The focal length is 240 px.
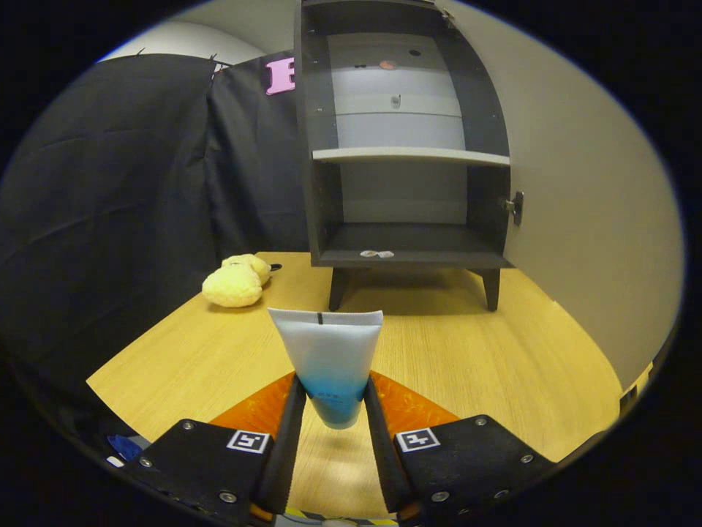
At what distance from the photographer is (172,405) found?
0.204 meters

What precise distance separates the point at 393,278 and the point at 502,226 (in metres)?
0.291

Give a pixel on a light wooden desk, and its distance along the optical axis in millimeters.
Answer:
[463, 351], 318 millimeters

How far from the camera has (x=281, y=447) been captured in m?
0.059

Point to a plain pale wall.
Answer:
(580, 219)

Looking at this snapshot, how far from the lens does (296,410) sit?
0.312ft

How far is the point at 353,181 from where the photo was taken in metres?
0.591

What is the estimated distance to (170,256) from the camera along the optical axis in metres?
0.761

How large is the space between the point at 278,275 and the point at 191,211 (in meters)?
0.593

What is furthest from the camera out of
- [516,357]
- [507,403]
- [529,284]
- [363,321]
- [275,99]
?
[275,99]

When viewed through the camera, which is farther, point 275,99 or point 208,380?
point 275,99

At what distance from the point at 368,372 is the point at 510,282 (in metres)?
0.560

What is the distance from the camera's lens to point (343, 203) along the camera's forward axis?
0.621 meters

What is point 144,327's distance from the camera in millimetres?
642

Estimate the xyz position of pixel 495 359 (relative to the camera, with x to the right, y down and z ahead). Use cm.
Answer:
(22.3, 16.3, 28.8)

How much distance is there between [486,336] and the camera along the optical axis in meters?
0.344

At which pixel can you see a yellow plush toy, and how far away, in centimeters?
[235, 282], 45.8 centimeters

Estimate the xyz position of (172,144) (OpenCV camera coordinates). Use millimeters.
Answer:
(-740, -595, 674)

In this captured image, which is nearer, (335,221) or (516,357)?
(516,357)

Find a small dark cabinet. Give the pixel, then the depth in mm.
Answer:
(408, 249), 426 mm

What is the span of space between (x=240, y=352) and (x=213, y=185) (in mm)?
866
